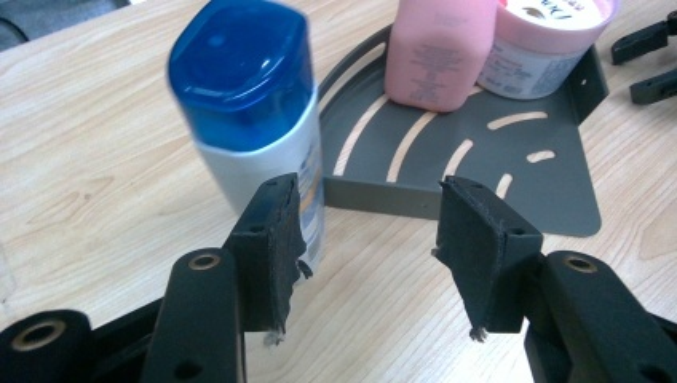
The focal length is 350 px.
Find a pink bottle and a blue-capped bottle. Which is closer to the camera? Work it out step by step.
Pink bottle: at (439, 51), depth ≈ 23.5 cm
Blue-capped bottle: at (256, 120), depth ≈ 9.0 cm
Comparison: 9.0 < 23.5
Closer: blue-capped bottle
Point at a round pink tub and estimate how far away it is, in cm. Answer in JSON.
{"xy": [551, 40], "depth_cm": 24.6}
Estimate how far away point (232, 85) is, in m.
0.084
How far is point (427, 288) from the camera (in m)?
0.224
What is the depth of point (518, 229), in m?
0.077
